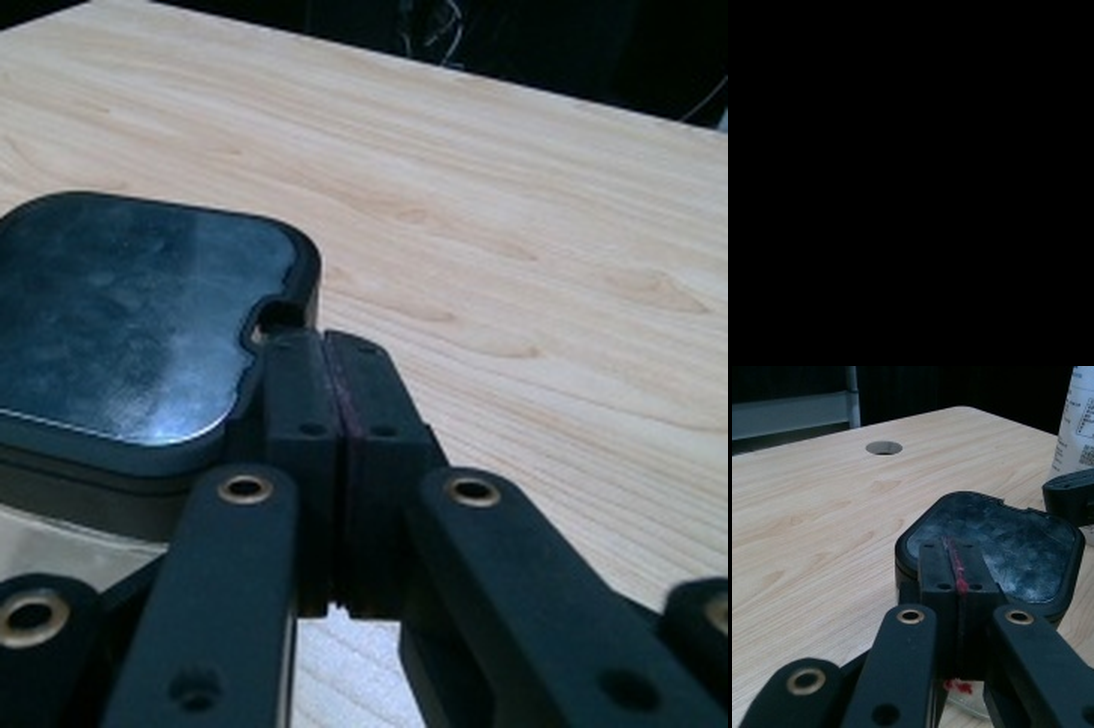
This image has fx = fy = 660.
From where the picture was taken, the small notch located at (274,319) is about 10.7cm away.
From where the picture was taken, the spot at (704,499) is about 21.0cm away.
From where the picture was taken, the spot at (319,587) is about 7.9cm away.
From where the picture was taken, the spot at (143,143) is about 35.0cm away.
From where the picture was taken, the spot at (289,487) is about 7.0cm away.
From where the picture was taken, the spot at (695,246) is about 31.0cm away.
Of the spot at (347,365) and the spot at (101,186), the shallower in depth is the spot at (347,365).
